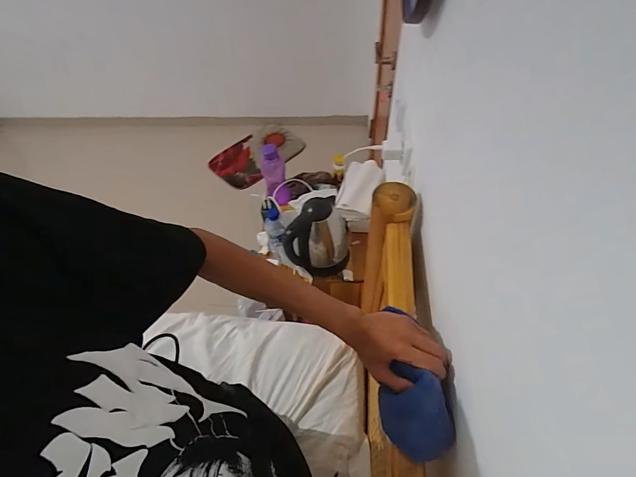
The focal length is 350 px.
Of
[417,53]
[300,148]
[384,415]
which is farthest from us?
[300,148]

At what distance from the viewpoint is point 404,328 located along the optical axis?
0.413m

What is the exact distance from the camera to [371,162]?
116.5 cm

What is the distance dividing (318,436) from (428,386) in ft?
1.946

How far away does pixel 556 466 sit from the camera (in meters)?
0.445

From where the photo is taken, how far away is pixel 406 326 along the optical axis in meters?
0.413

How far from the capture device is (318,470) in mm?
816

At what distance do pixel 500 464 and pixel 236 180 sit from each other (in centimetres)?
195.0

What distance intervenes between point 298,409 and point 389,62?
1018 mm

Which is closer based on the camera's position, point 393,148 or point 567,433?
point 567,433

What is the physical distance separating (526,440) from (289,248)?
67.7 cm

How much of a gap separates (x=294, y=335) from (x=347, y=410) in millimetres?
238

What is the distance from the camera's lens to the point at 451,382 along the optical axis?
405mm

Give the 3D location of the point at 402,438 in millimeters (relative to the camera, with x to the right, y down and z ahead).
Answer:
(96, 227, 395)

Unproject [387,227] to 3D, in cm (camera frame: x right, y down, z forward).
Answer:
(11.9, -1.9, 59.2)

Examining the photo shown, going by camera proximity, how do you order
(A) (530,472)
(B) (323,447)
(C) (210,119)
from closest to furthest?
(A) (530,472) → (B) (323,447) → (C) (210,119)

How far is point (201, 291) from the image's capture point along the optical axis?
1.565m

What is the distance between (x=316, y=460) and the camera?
831 mm

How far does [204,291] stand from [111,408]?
53.37 inches

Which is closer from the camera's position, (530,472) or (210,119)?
(530,472)

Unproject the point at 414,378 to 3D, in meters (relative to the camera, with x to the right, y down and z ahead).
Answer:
(0.110, 0.160, 0.396)

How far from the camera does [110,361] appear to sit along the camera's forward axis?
0.270 m
